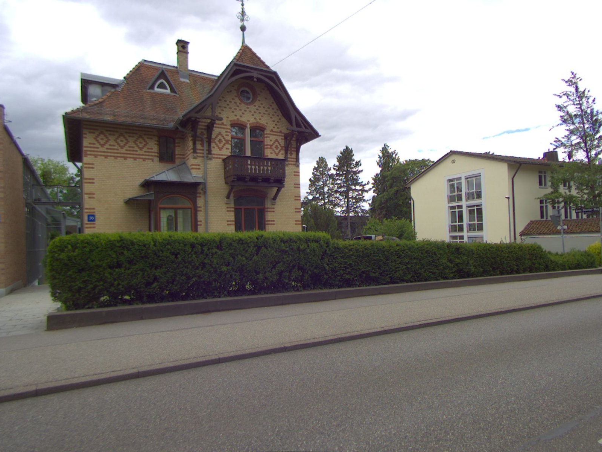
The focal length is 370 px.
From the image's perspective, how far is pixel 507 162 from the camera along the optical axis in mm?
33707

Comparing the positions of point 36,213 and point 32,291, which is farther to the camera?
point 36,213

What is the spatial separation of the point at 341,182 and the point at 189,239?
61.0 metres

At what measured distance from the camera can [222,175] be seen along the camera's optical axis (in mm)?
17686

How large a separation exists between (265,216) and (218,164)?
3434 millimetres

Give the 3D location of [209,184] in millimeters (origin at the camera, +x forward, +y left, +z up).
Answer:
(17374, 4314, 1872)

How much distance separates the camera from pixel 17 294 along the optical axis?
1187 cm

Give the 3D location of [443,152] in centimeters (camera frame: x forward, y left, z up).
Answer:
(3930, -1498, 743)

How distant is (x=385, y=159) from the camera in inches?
3020

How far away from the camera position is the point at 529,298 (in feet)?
29.9

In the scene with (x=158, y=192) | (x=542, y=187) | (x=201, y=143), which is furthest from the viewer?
(x=542, y=187)

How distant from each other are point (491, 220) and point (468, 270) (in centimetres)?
2399

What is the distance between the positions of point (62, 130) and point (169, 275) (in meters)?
13.6

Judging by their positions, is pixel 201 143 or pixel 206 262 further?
pixel 201 143

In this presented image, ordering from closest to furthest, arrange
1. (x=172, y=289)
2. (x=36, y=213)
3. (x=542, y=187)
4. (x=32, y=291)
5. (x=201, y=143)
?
(x=172, y=289), (x=32, y=291), (x=201, y=143), (x=36, y=213), (x=542, y=187)

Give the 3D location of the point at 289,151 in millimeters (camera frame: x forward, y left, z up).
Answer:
(19698, 645, 3767)

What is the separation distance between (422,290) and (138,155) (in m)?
13.7

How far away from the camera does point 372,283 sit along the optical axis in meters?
10.3

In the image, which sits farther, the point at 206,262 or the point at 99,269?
the point at 206,262

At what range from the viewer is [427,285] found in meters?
11.1

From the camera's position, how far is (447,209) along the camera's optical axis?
39.6m

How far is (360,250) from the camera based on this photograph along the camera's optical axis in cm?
1076

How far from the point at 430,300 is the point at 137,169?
14.0 meters
